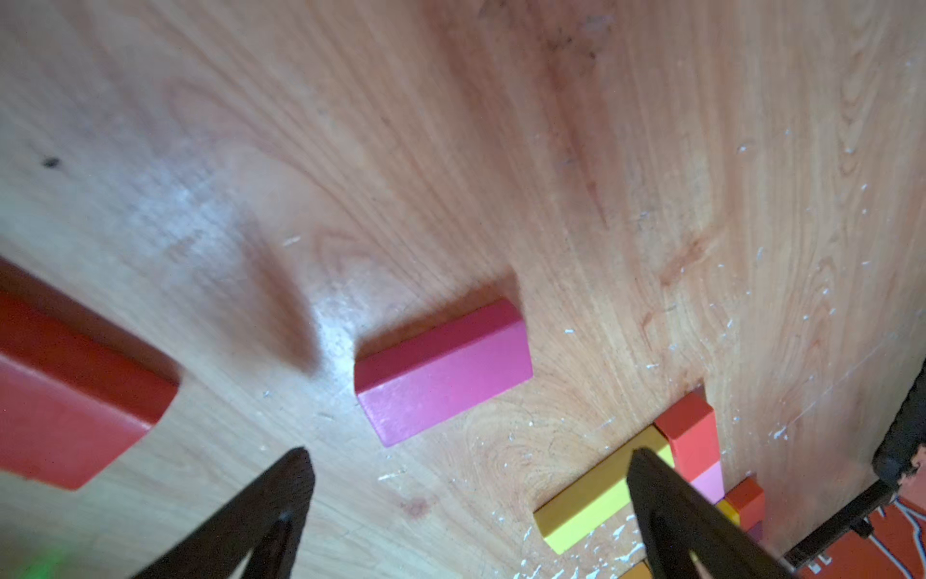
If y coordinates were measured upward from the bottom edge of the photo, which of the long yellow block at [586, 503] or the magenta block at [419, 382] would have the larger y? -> the magenta block
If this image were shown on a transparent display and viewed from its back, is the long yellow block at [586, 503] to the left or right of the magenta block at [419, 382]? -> left
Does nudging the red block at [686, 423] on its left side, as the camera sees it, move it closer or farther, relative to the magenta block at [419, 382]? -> farther
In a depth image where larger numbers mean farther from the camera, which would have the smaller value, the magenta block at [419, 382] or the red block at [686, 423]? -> the magenta block
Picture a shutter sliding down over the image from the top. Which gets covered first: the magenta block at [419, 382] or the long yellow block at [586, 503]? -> the magenta block
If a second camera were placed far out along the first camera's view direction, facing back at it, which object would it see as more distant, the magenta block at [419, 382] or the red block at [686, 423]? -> the magenta block
